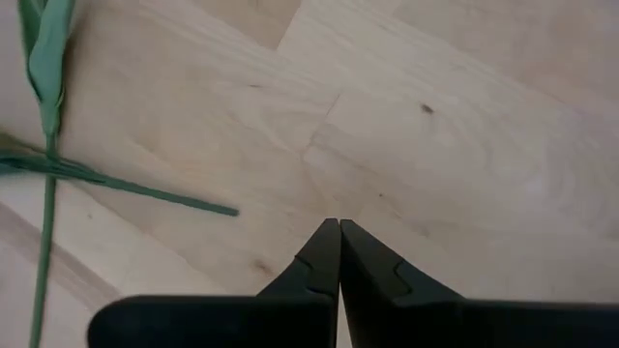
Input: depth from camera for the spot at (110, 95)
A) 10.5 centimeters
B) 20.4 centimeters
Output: B) 20.4 centimeters
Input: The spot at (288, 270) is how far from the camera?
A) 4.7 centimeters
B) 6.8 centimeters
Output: B) 6.8 centimeters
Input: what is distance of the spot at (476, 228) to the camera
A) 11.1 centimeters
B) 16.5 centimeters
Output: B) 16.5 centimeters
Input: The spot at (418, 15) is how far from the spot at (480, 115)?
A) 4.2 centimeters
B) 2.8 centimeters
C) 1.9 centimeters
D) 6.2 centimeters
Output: D) 6.2 centimeters
